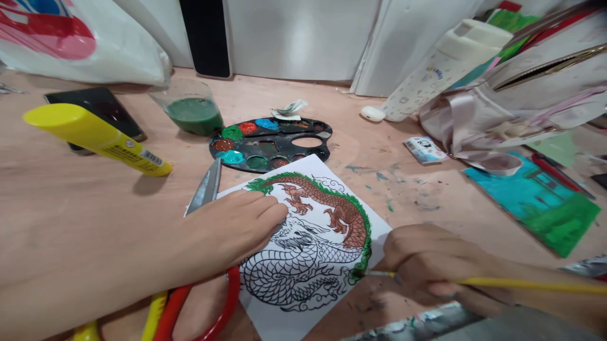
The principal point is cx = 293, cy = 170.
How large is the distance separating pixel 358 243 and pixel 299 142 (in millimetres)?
216

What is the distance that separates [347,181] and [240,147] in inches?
7.21

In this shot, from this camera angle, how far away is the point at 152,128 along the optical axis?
0.774ft

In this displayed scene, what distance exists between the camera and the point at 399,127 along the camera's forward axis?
0.355 meters

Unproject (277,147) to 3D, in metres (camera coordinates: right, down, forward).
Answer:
(-0.027, -0.051, 0.249)

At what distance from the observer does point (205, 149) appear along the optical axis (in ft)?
0.752

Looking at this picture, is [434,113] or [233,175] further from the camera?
[434,113]

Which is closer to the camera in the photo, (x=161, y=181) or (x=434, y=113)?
(x=161, y=181)

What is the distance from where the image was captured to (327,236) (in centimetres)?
18.8

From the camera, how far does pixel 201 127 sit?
22.6 centimetres

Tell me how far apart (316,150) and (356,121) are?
0.528ft

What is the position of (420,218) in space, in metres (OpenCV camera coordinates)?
(0.192, 0.098, 0.227)

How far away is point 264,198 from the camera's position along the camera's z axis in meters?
0.171

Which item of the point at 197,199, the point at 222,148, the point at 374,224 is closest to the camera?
the point at 197,199

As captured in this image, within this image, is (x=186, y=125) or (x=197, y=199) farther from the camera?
(x=186, y=125)

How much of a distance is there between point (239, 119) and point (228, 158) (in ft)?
0.381

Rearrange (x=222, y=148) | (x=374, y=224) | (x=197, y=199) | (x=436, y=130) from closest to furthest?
(x=197, y=199), (x=374, y=224), (x=222, y=148), (x=436, y=130)

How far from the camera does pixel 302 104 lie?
0.274 meters

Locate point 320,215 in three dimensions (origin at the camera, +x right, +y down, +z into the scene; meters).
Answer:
(0.036, 0.082, 0.201)

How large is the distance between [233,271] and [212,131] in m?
0.244

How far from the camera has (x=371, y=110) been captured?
1.095 feet

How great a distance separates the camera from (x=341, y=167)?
0.830 feet

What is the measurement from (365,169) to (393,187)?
5.9cm
